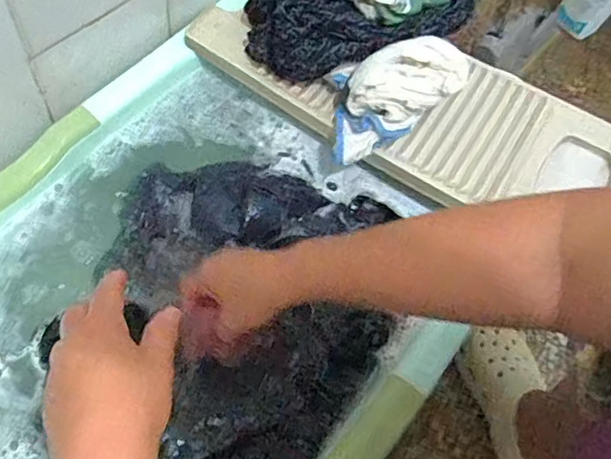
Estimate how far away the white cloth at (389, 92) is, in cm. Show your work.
Endpoints: (334, 125), (469, 57)
Actual span: about 17.2 cm
Apparent span = sqrt((469 - 334)^2 + (125 - 57)^2) = 151 px
Focal length: about 560 px
Distance from the camera = focal length * actual span / apparent span = 560 * 17.2 / 151 = 63.8 cm
